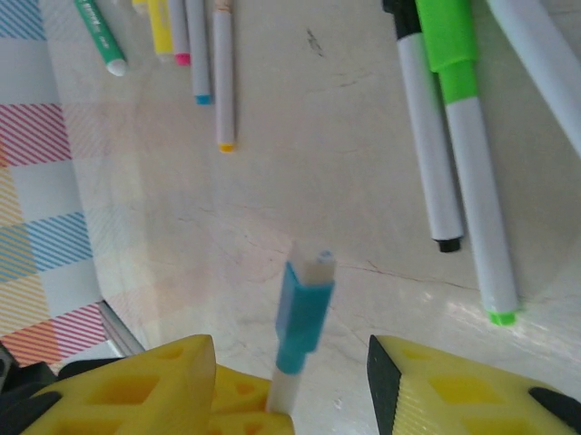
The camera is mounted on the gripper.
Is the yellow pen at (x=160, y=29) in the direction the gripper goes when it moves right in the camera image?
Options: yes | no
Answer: no
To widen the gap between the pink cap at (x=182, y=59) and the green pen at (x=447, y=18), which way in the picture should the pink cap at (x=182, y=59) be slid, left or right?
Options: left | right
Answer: left
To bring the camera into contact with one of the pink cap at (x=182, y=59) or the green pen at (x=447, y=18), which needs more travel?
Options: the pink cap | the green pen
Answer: the pink cap
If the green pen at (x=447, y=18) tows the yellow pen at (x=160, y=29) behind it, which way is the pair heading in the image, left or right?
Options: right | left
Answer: right
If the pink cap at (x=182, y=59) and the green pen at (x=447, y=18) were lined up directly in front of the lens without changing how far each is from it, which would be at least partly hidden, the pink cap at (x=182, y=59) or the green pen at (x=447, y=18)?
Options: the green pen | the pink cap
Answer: the pink cap
